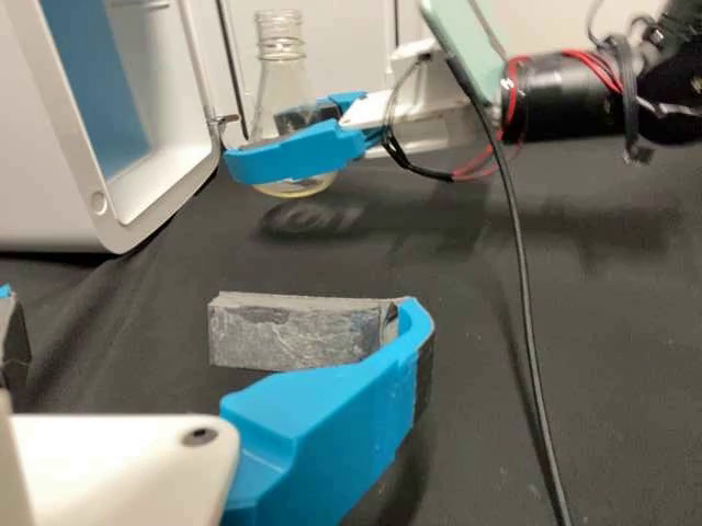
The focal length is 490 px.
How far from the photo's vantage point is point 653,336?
300 mm

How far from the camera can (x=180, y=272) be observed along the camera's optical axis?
1.340ft

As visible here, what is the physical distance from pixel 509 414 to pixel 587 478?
45 mm

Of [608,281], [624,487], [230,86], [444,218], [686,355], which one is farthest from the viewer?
[230,86]

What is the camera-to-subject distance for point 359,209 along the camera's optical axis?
19.20 inches

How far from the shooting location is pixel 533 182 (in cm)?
51.1

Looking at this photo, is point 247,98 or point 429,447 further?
point 247,98

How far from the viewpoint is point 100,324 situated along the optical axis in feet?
1.151

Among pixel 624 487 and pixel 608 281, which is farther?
pixel 608 281

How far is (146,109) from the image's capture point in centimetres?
59.4

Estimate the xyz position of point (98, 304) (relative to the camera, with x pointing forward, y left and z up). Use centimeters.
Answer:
(37.0, 18.7, -2.9)

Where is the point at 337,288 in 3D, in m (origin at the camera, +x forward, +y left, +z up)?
(0.370, 0.008, -0.018)

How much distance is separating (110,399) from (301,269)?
16.7 centimetres

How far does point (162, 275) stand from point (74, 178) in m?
0.097

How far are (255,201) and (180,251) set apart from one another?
0.116 metres

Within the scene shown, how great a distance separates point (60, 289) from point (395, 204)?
0.305 meters

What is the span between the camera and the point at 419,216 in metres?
0.465

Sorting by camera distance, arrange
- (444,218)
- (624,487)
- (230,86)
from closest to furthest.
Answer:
(624,487) → (444,218) → (230,86)

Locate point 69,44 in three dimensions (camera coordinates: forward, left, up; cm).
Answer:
(49.1, 27.5, 21.8)

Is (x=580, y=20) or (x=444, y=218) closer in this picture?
(x=444, y=218)

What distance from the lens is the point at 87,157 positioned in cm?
38.3

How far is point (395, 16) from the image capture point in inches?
23.89

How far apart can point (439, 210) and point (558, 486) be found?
29.2 centimetres
